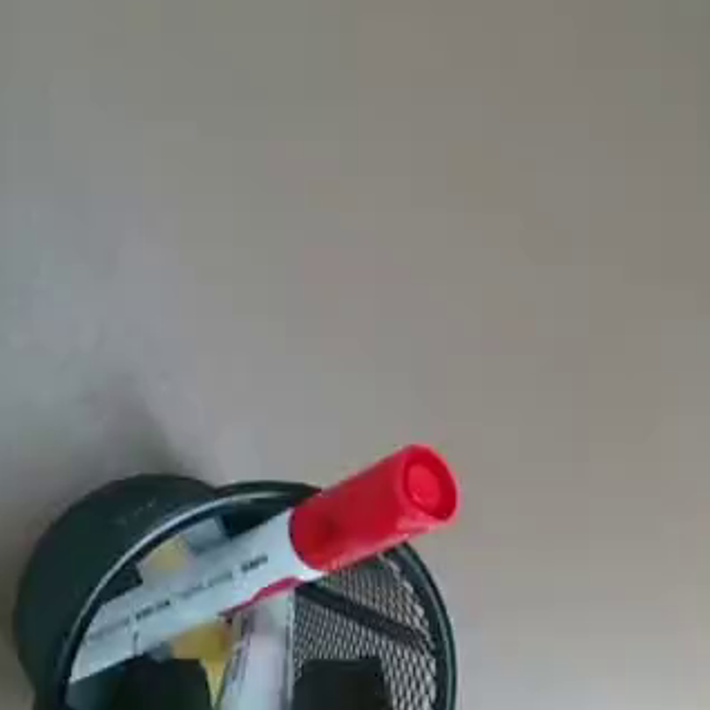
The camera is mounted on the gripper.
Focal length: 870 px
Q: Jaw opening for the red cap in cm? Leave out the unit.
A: 1.4
